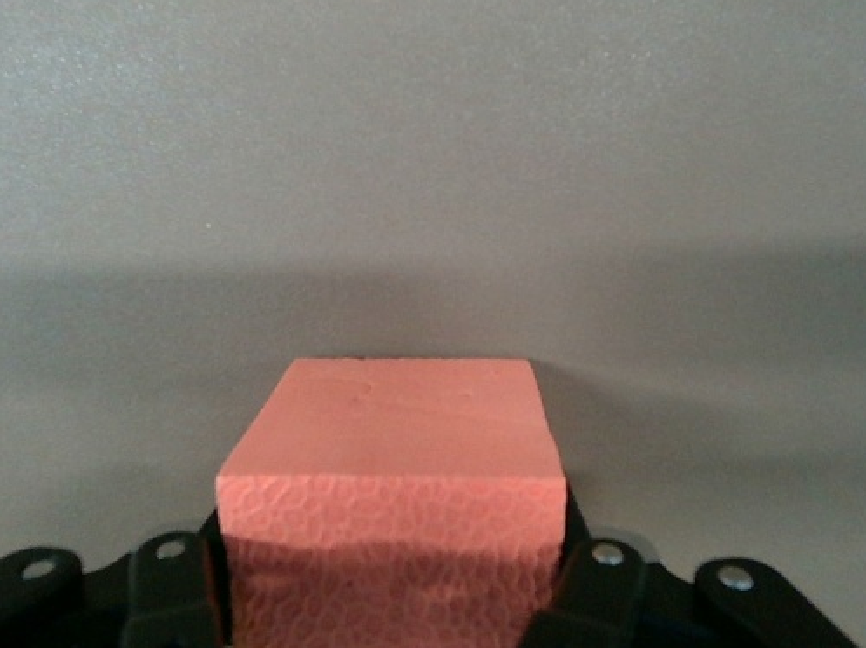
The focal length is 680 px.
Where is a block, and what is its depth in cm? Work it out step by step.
Position in the image: (392, 490)
Edges: (220, 511), (563, 511)
Span in pixels = 563 - 220 = 343 px
Physical span ≈ 5.9 cm
Depth = focal length · physical span / span in pixels = 680 · 5.9 / 343 = 11.7 cm
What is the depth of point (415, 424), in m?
0.134
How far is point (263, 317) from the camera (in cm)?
16.9
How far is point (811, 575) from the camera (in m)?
0.176
